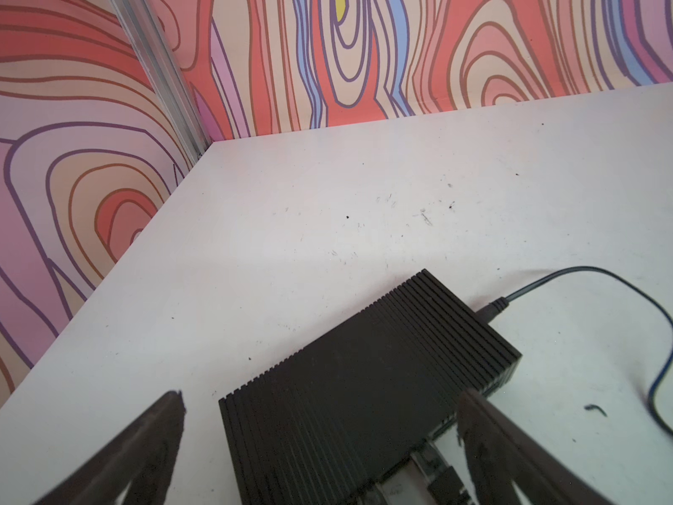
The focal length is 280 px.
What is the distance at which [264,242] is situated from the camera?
26.8 cm

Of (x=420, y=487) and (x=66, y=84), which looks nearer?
(x=420, y=487)

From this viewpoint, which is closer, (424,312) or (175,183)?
(424,312)

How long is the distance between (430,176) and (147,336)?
29.2cm

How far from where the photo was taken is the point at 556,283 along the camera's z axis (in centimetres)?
19.6

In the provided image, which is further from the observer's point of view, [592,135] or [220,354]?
[592,135]

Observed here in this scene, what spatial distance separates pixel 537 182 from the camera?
10.53 inches

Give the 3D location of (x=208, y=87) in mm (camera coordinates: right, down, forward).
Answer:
(-203, -244, 431)

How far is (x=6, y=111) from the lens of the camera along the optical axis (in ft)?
0.775

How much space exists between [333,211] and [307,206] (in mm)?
32

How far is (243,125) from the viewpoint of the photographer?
466mm

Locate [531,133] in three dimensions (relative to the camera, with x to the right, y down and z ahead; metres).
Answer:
(0.213, -0.123, 0.323)

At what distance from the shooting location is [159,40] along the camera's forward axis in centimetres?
38.1

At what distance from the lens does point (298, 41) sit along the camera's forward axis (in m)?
0.384

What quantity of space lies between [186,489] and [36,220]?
283mm

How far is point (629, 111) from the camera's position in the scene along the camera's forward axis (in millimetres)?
323

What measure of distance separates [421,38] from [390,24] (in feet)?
0.145
